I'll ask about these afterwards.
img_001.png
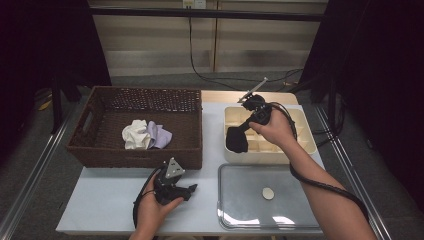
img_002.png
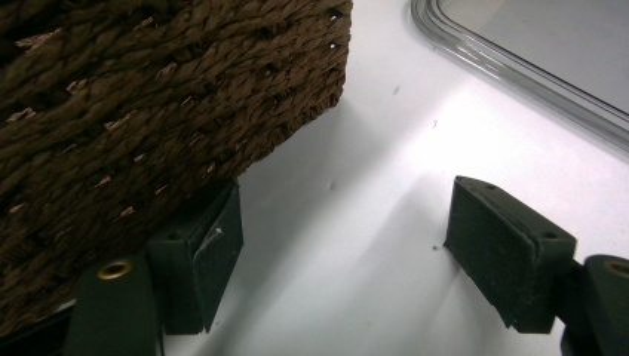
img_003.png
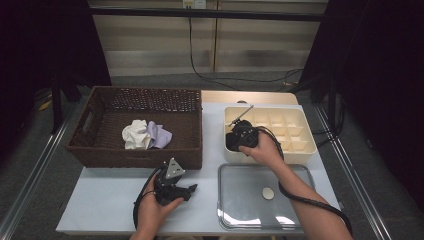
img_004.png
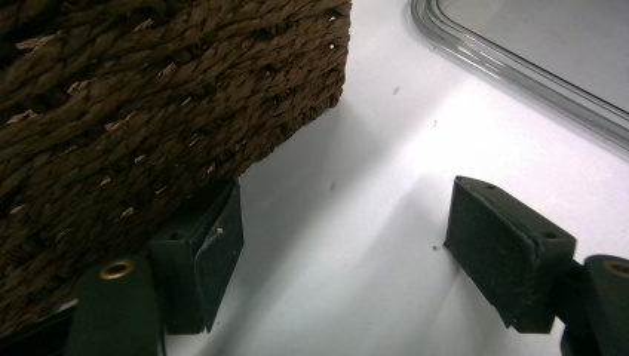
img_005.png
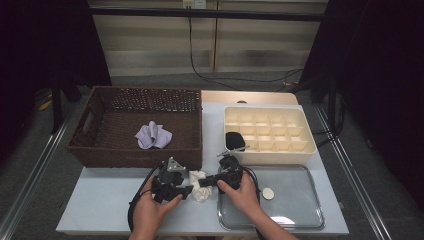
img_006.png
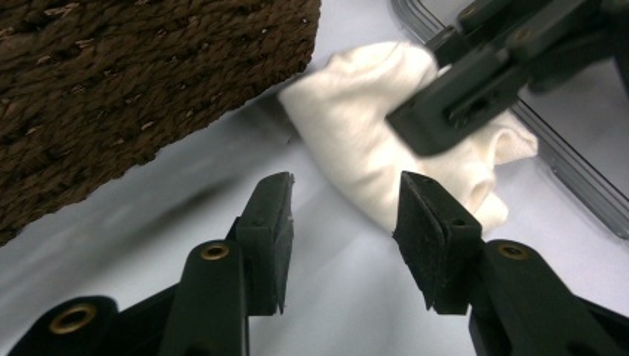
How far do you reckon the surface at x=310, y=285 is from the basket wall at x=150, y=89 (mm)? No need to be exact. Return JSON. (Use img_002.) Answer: {"estimate_mm": 68}
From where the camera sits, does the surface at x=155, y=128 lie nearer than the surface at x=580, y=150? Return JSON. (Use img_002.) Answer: {"estimate": true}
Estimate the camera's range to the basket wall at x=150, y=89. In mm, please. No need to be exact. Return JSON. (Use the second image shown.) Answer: {"estimate_mm": 71}
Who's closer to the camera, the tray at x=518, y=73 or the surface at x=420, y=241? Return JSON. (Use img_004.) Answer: {"estimate": "surface at x=420, y=241"}
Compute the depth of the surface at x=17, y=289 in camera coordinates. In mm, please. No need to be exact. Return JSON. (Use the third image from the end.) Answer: {"estimate_mm": 76}
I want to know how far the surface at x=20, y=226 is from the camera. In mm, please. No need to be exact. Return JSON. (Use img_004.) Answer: {"estimate_mm": 69}
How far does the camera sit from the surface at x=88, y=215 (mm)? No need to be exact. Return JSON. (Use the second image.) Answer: {"estimate_mm": 78}
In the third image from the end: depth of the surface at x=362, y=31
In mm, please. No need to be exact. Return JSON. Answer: {"estimate_mm": 155}
